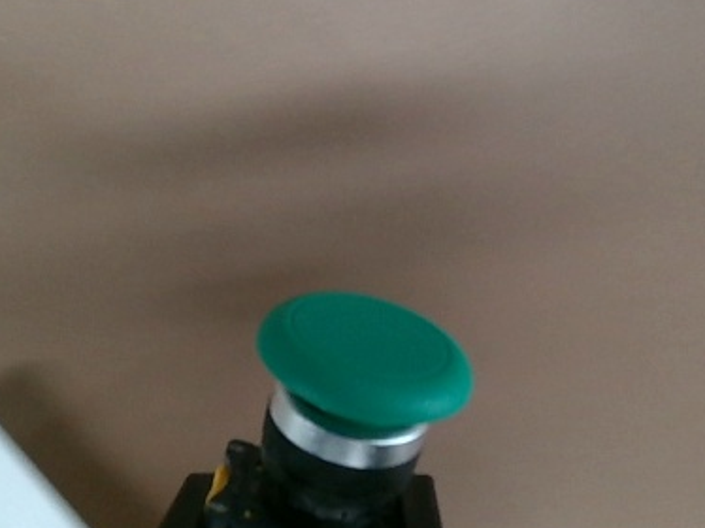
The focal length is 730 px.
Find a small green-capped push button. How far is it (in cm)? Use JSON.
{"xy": [362, 359], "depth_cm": 12.8}
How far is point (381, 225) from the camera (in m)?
0.380
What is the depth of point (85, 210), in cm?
38.2
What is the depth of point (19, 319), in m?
0.401
